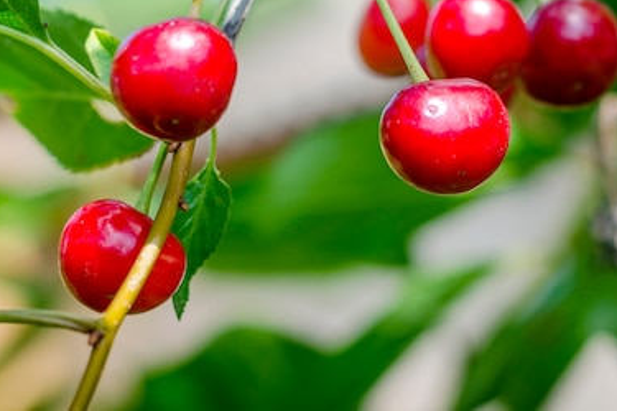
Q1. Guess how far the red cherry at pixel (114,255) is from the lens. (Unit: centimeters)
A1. Roughly 27 cm

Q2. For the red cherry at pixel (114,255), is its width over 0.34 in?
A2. Yes

